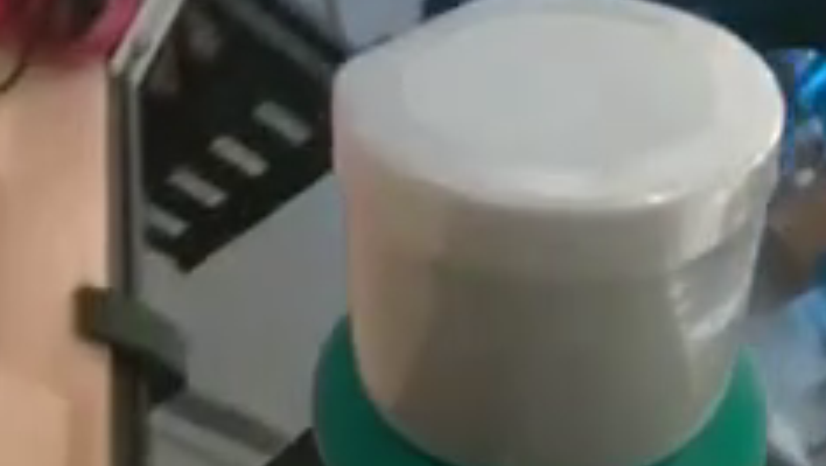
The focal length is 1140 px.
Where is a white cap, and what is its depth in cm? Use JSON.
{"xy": [558, 124], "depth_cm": 6.9}
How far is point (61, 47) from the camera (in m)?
0.539
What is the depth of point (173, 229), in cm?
83.4
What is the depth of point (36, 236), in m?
0.481
